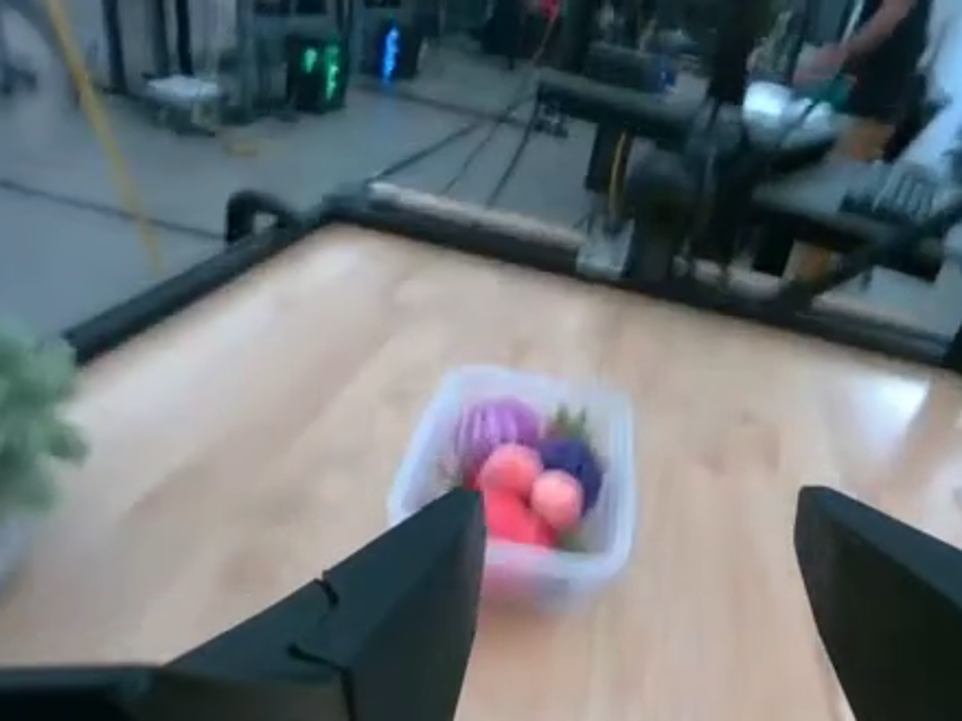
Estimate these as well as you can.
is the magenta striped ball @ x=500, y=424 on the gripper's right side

Nope

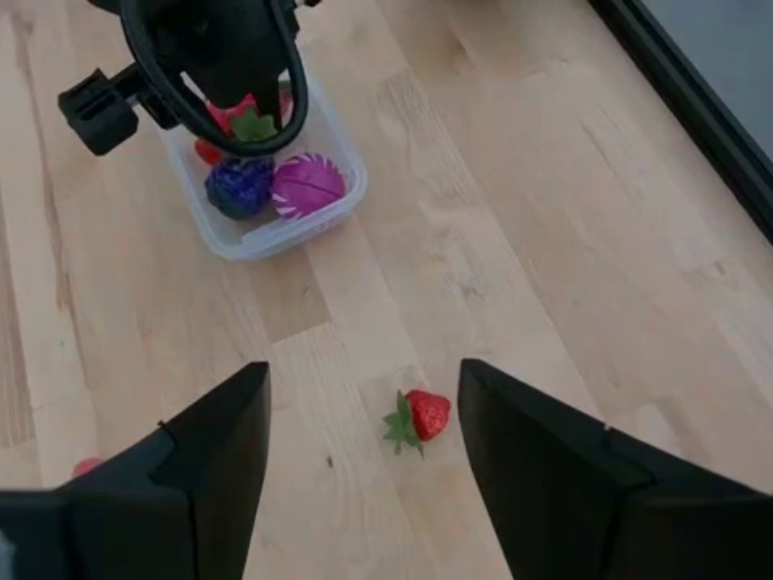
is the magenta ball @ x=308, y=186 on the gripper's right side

Nope

